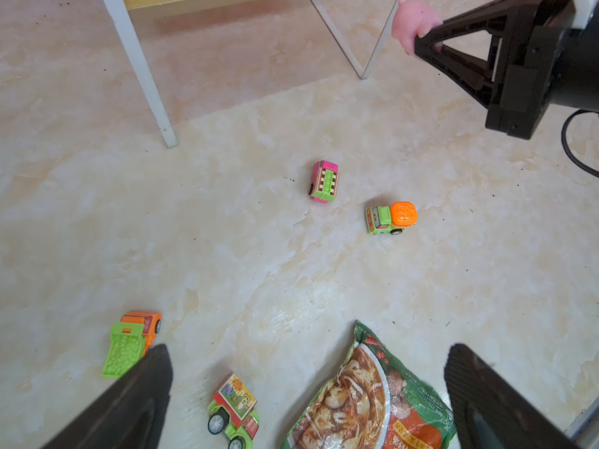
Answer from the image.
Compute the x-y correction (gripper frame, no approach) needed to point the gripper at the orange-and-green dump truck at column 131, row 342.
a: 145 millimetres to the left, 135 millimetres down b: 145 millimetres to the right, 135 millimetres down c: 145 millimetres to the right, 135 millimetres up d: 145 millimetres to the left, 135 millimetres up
a
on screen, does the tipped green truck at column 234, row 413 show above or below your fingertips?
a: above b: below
b
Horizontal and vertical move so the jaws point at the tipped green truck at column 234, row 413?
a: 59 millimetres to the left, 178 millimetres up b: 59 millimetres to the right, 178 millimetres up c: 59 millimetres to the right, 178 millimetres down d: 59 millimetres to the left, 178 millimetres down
d
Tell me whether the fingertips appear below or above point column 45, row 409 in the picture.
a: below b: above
b
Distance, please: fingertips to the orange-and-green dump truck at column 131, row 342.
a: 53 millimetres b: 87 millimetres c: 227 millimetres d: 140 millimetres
c
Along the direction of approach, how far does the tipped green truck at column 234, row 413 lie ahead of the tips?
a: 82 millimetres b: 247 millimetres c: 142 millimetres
a
